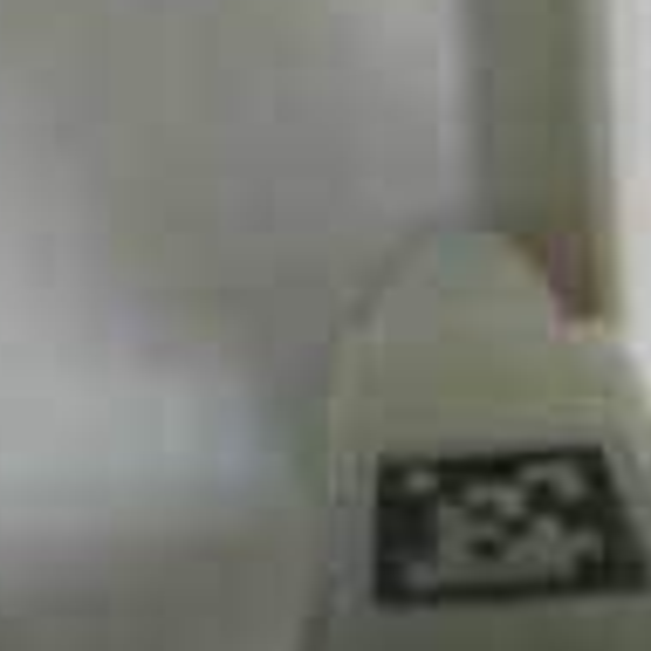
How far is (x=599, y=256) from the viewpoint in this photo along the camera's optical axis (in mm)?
126

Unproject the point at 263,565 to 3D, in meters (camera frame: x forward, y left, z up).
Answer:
(0.147, 0.008, -0.018)

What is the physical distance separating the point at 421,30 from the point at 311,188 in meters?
0.018

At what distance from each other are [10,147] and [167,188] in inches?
0.79

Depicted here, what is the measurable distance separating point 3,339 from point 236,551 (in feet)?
0.111

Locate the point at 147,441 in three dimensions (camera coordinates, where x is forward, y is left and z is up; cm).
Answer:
(14.6, 2.3, -0.9)

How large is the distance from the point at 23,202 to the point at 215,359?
1.06 inches

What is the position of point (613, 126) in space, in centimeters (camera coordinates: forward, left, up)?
(11.7, -3.2, 1.2)

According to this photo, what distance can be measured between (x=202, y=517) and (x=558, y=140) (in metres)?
0.055

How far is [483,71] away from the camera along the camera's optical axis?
139 mm

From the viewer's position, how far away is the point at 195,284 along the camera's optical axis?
0.144 m

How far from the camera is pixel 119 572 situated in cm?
14.8

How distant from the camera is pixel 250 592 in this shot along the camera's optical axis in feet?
0.483

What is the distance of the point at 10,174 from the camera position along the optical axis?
14.5cm

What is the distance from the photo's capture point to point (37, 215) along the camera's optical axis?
0.145 metres

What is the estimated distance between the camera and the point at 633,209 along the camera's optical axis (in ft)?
0.387

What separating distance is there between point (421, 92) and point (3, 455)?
6.1 centimetres

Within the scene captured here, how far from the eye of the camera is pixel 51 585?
0.149 meters
